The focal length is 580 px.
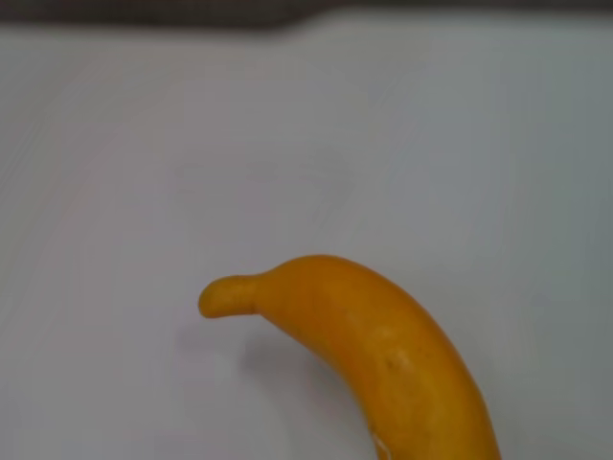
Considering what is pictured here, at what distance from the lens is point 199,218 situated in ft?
1.127

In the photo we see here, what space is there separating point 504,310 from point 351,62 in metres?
0.199

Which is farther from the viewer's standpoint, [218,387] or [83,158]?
[83,158]

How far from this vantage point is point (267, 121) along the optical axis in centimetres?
38.1

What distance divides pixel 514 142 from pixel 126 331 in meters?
0.245

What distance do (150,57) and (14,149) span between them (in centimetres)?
11.5

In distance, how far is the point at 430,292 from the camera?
300 mm

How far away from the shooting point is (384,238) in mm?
323

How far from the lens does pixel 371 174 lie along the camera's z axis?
13.71 inches

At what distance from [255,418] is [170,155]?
18.2 cm

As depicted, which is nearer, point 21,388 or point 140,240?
point 21,388

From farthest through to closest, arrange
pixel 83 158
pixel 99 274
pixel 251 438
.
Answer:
1. pixel 83 158
2. pixel 99 274
3. pixel 251 438

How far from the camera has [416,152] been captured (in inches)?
13.87

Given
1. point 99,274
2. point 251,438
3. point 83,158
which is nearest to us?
point 251,438

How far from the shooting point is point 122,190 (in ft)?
1.191

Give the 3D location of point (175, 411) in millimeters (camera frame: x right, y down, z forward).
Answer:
(-66, 87, 281)

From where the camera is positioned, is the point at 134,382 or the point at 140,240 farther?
the point at 140,240

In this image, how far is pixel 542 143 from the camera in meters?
0.343

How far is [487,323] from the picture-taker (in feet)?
0.946

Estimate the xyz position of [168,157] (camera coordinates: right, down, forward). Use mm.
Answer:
(-93, -48, 375)

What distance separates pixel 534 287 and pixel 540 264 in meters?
0.015

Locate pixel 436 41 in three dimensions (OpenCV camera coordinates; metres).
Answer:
(0.083, -0.127, 0.392)

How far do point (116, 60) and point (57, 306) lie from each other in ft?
0.657
